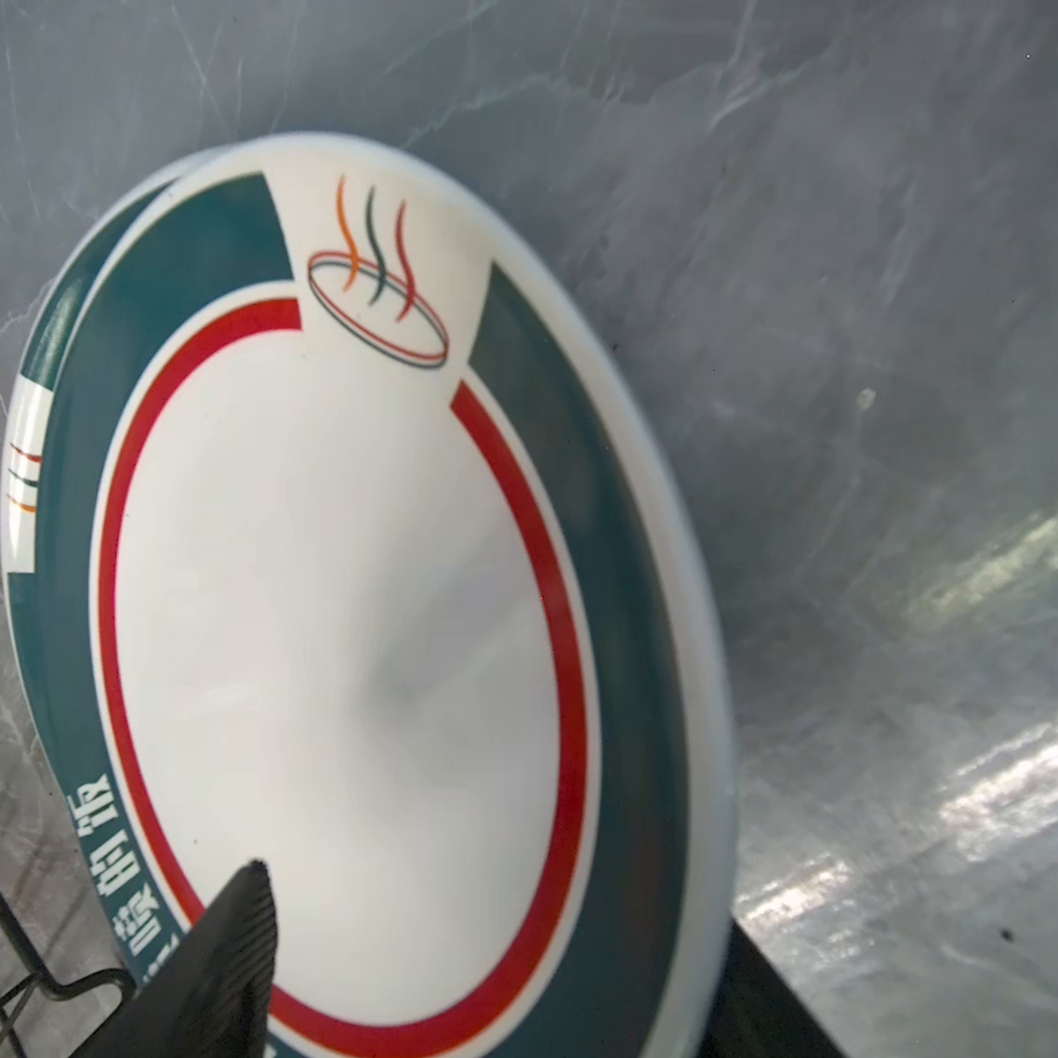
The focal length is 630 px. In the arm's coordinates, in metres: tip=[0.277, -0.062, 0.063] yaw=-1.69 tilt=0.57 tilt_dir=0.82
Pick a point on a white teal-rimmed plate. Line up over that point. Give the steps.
White teal-rimmed plate: pixel (362, 601)
Spot straight below the gripper: (528, 812)
Gap right in the picture ≈ -0.044 m
Gap up in the picture ≈ 0.030 m
Picture right, in the arm's axes = (cos(yaw), sin(yaw)) = (cos(-1.69), sin(-1.69)) = (-0.119, -0.993)
Picture up, in the arm's axes = (-sin(yaw), cos(yaw)) = (0.993, -0.119)
Move = gap right × picture right + gap up × picture up = -0.044 × (-0.119, -0.993) + 0.030 × (0.993, -0.119) = (0.035, 0.040) m
Goal = tip + move = (0.277, -0.062) + (0.035, 0.040) = (0.312, -0.022) m
Distance to move = √(0.035² + 0.040²) = 0.053 m
Lined up before moving (within 0.02 m)? 0.053 ≥ 0.02, so no
